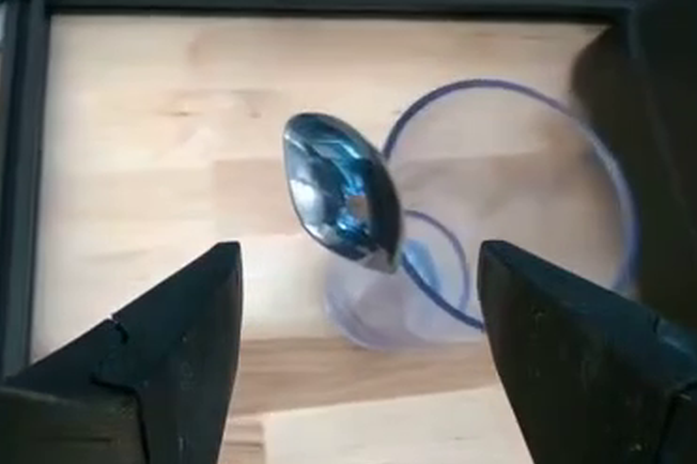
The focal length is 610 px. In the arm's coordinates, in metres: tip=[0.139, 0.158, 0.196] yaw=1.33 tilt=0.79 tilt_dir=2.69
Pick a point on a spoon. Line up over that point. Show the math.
Spoon: pixel (342, 186)
Going straight down, the gripper lands at: (243, 373)
Gap right in the picture ~ 0.009 m
Gap up in the picture ~ 0.035 m
Picture right, in the arm's axes = (cos(yaw), sin(yaw)) = (cos(1.33), sin(1.33)) = (0.238, 0.971)
Picture up, in the arm's axes = (-sin(yaw), cos(yaw)) = (-0.971, 0.238)
Move = gap right * picture right + gap up * picture up = 0.009 * (0.238, 0.971) + 0.035 * (-0.971, 0.238) = (-0.032, 0.017) m
Target = tip + move = (0.139, 0.158) + (-0.032, 0.017) = (0.107, 0.175) m
Distance to move = sqrt((-0.032)**2 + 0.017**2) = 0.036 m
Already lined up (within 0.02 m)? 0.036 >= 0.02, so no
